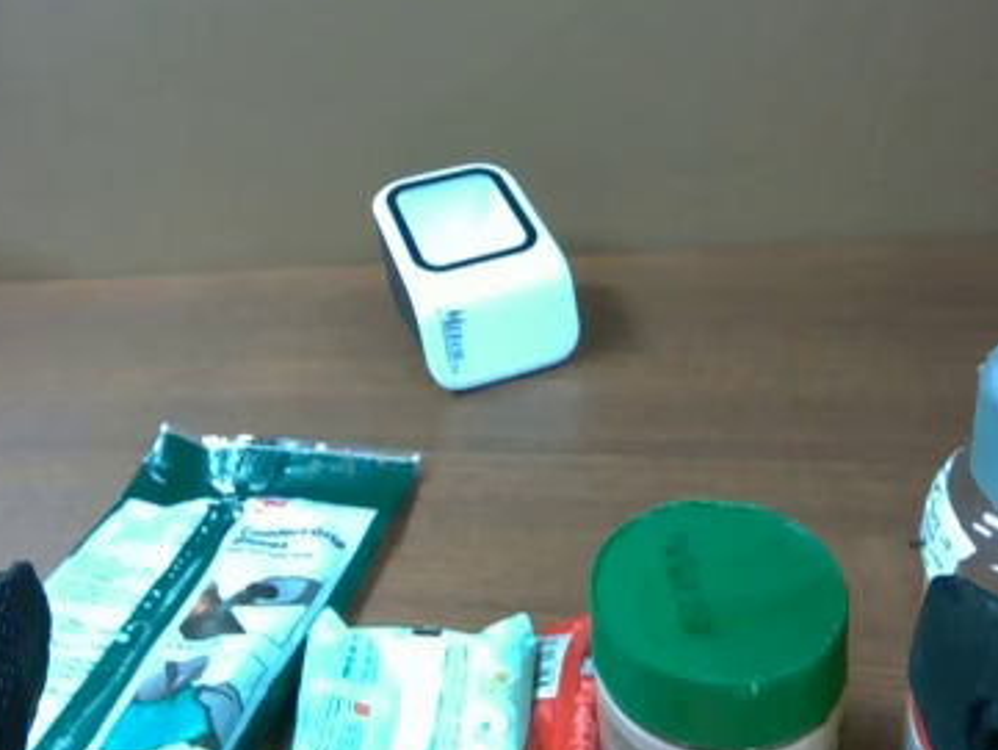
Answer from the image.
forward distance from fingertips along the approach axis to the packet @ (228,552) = 224 millimeters.
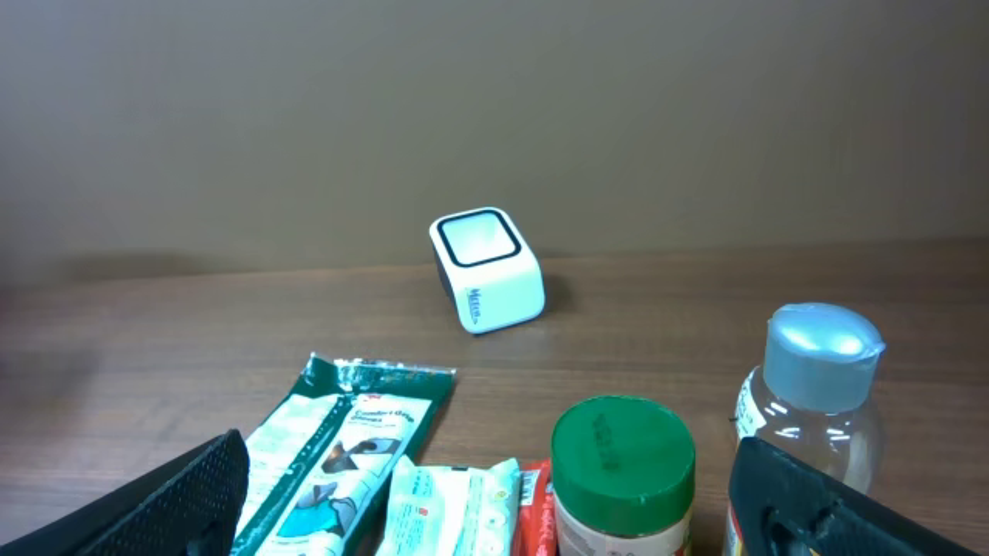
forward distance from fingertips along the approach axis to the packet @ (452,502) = 134 millimeters.
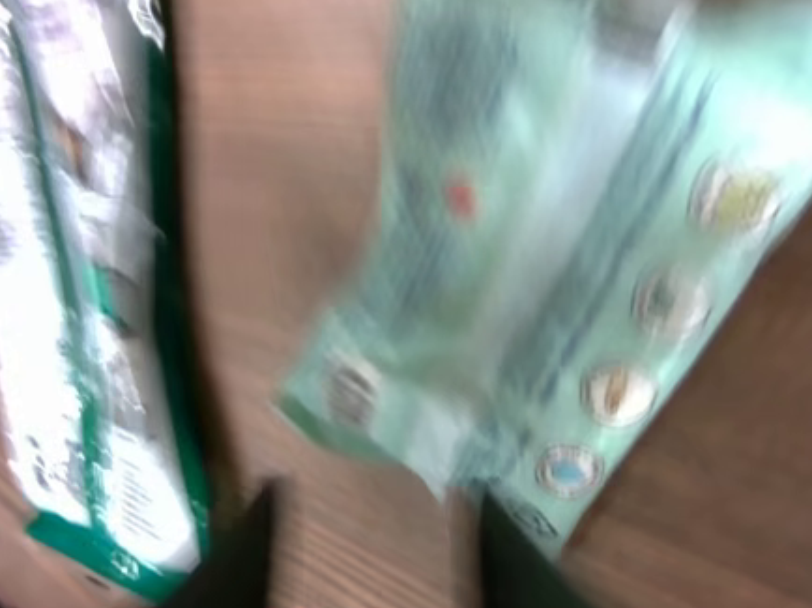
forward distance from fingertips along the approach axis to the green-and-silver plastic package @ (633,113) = 46 millimeters.
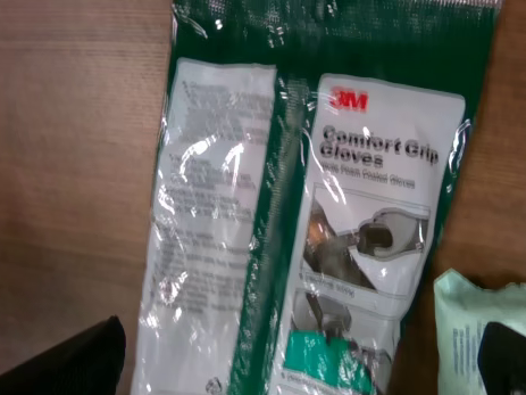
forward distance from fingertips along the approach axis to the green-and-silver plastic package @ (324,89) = 98 millimeters.
